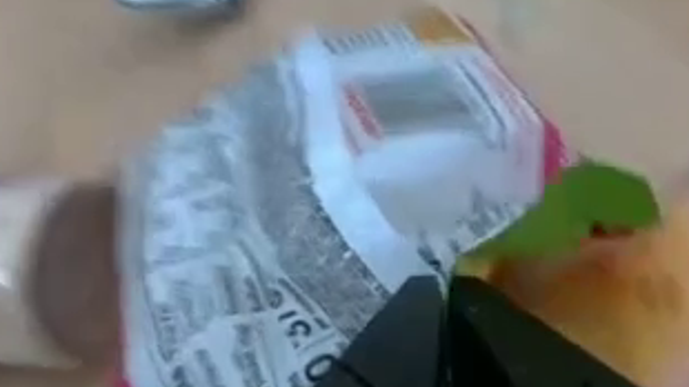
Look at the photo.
What's the range from the camera to the surface at 1,27? (in inches) Return JSON.
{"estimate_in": 12.5}
please estimate depth for the surface at 645,370
(in inches) Return JSON.
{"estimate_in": 4.2}
Going by depth from the camera, is the surface at 330,134 the nearer one relative to the surface at 576,365? Return JSON.
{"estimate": false}
How far into the scene is the surface at 30,285, counting from the camera? (in inches) Return JSON.
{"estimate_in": 6.2}
In this picture, how far from the camera is the surface at 283,125? (in inches) Return JSON.
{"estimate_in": 5.9}
For this image, determine the depth of the surface at 234,276. (in inches) Return JSON.
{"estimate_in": 5.3}
How much is the distance from the surface at 645,370 to the surface at 234,276? (in inches) Return JSON.
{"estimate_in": 2.8}
Can you measure the surface at 30,285 to the surface at 283,125? (in inches) Return JSON.
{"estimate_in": 2.6}
